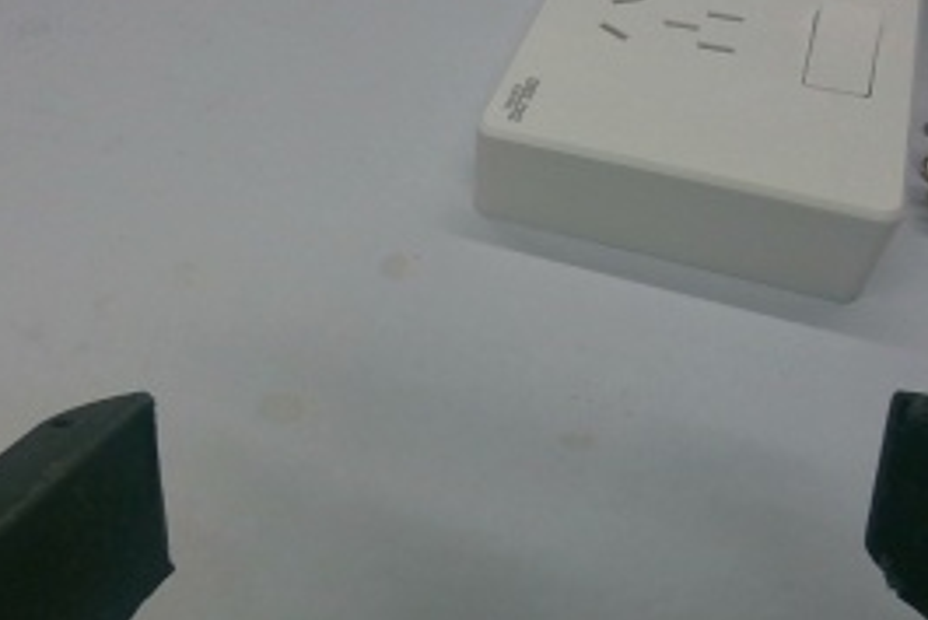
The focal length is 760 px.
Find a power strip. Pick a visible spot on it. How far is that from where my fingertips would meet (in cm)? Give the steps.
Where the fingertips would meet: at (503, 418), depth: about 11.2 cm
Power strip: at (695, 138), depth: about 15.5 cm
Forward = object depth - fingertip depth = 15.5 - 11.2 = 4.3 cm
Right of the fingertips: about 4.3 cm
Down from the fingertips: about -5.5 cm
Total distance = sqrt(forward^2 + right^2 + down^2) = sqrt(4.3^2 + 4.3^2 + (-5.5)^2) = 8.2 cm
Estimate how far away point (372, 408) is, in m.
0.151
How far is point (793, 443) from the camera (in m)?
0.142
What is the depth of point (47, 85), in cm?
21.7
